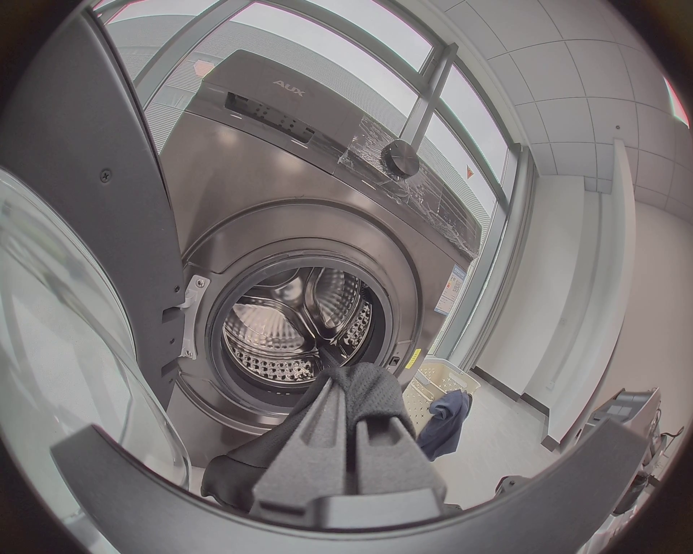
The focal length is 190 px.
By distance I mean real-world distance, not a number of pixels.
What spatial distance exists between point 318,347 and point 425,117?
1.465 m

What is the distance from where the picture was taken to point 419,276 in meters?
0.333

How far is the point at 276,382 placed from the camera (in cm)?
36.2

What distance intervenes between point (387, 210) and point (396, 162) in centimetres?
7.1

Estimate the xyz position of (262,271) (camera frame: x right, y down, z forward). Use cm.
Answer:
(-10.7, -0.7, 22.8)

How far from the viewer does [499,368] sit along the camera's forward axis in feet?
5.534

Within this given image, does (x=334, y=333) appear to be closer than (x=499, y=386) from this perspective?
Yes

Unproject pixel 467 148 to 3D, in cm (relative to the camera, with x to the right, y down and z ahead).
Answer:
(107.6, -113.4, 126.9)

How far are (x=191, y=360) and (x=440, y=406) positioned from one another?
0.687 metres

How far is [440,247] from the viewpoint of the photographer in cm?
33.2

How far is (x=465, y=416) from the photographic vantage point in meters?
0.495

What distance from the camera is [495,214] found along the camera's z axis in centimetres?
174.1

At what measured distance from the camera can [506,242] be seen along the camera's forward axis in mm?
1647

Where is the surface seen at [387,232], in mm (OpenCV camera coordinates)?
(65, -68, 284)

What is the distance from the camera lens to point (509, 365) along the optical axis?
5.252 ft

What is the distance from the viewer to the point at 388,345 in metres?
0.355

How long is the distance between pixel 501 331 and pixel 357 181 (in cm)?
256.1

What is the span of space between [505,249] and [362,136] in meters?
2.232

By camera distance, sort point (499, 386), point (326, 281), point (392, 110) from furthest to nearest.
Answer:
point (499, 386) → point (392, 110) → point (326, 281)

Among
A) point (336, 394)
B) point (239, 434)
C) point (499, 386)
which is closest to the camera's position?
point (336, 394)

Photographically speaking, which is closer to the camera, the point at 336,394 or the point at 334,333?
the point at 336,394

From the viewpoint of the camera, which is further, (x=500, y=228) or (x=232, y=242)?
(x=500, y=228)

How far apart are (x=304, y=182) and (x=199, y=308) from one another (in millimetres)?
215
